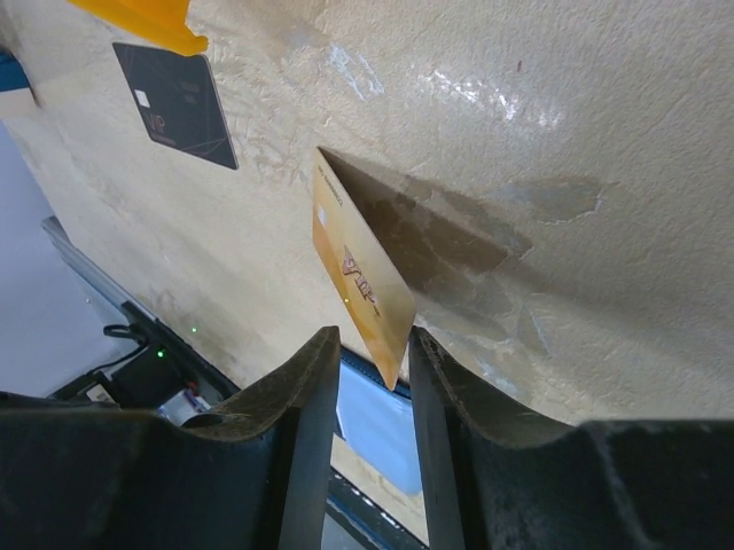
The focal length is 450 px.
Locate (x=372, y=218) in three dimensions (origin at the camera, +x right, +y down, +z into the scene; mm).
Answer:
(-2, -25, 179)

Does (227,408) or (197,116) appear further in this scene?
(197,116)

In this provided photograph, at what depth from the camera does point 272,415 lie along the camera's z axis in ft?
0.249

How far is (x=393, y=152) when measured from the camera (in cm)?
15.3

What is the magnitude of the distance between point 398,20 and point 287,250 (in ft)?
0.443

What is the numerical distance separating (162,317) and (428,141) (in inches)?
17.47

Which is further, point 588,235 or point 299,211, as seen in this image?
point 299,211

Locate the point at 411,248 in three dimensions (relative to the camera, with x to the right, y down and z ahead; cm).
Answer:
(1.4, -1.3, 17.5)

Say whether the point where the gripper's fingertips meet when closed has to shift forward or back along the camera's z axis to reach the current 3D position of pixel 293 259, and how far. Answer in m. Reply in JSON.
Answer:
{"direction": "forward", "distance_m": 0.088}

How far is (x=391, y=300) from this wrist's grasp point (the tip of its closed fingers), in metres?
0.013

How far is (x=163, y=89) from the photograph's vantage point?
227 millimetres

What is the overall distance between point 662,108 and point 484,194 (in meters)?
0.052

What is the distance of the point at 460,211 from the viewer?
149mm

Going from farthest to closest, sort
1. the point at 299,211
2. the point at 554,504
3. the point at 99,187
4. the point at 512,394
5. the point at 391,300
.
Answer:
the point at 99,187 → the point at 299,211 → the point at 512,394 → the point at 391,300 → the point at 554,504

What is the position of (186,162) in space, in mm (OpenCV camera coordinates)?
(-108, -68, 255)

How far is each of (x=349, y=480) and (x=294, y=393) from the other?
1.099 feet

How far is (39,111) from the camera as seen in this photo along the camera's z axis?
373 mm

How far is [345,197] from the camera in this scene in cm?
16.6

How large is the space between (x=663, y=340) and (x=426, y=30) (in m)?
0.110

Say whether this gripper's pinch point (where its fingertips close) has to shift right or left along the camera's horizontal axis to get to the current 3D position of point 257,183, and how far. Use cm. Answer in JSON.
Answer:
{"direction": "left", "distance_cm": 5.6}

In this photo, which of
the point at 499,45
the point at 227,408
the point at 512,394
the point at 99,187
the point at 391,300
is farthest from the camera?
the point at 99,187

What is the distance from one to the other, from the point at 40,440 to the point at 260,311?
27.7cm

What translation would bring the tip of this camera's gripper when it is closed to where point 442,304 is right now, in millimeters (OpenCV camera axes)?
(28, -9, 32)

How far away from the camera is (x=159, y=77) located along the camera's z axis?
222mm

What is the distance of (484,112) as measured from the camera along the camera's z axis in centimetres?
12.5

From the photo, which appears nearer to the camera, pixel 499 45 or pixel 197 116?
pixel 499 45

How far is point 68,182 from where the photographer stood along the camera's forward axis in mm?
438
